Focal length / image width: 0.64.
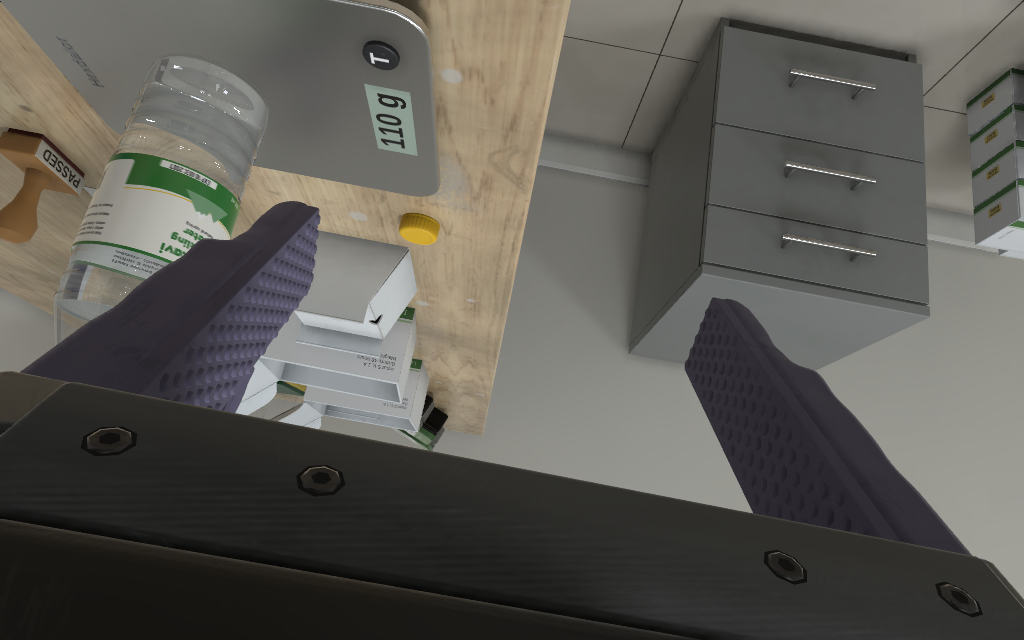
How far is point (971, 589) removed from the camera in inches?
3.00

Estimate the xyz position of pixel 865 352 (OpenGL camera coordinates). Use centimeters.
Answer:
(94.0, -8.6, -176.2)

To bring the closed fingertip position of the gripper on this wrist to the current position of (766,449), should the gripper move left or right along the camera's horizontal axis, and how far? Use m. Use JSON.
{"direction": "right", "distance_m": 0.053}

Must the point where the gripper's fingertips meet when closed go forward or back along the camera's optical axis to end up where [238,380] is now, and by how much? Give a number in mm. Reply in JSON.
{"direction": "back", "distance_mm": 50}

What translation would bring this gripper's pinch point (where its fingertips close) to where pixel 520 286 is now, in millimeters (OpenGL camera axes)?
(22, 81, -1565)

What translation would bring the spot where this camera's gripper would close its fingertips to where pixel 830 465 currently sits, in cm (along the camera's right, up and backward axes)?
(5.6, -3.3, 6.9)

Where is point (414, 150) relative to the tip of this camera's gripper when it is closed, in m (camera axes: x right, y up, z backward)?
(-0.058, 0.093, -0.207)

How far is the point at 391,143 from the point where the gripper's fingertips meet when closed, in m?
0.237

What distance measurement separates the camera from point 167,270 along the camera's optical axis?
0.122 meters

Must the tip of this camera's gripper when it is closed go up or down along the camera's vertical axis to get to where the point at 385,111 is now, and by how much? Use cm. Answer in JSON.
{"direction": "up", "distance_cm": 10.6}

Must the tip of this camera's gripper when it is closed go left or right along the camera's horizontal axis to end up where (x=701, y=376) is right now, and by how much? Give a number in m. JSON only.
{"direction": "right", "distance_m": 0.051}

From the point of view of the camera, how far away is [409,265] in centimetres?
60.6

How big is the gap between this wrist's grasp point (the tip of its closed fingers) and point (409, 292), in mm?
482

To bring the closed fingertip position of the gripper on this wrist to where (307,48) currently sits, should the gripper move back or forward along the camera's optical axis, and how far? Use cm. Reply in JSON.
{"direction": "forward", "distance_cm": 13.7}

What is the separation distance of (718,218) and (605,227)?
621 mm

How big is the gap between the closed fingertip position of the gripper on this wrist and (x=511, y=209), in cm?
30.4

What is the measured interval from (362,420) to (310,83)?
0.763 metres

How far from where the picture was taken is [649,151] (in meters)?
1.880

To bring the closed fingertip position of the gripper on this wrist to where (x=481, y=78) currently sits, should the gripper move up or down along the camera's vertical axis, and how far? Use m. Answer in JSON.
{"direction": "up", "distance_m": 0.119}

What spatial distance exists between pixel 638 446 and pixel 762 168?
0.732m
